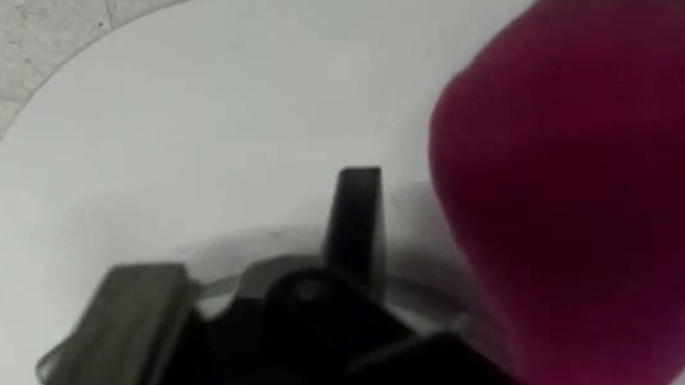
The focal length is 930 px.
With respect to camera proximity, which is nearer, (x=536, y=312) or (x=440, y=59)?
(x=536, y=312)

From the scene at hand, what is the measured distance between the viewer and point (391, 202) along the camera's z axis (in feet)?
0.620

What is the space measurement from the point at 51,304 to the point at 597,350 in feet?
0.423

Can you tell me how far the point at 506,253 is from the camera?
0.450ft

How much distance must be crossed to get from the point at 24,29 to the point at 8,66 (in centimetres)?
3.1

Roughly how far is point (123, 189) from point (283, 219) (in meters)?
0.036

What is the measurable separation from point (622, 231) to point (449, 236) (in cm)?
6.1

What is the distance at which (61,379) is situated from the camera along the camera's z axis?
0.105 meters

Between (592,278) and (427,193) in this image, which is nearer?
(592,278)

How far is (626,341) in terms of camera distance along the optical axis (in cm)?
13.0

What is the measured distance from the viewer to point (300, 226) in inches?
7.67

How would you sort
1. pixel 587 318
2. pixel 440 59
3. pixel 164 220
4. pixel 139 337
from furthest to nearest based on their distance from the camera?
pixel 164 220 → pixel 440 59 → pixel 587 318 → pixel 139 337

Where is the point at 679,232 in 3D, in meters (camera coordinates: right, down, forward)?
(0.047, 0.006, 0.127)

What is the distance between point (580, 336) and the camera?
0.432 feet

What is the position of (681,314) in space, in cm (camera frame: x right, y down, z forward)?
(4.8, 1.7, 12.8)

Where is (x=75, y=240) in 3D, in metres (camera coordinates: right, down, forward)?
(-0.057, 0.010, 0.210)

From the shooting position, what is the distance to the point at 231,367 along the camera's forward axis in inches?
4.58

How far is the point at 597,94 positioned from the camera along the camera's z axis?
13.4 cm

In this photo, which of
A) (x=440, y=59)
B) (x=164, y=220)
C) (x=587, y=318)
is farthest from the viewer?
(x=164, y=220)

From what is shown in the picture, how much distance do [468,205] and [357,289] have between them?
0.095 feet

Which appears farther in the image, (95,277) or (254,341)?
(95,277)

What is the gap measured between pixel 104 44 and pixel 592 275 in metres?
0.120

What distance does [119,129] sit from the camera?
20.3 cm
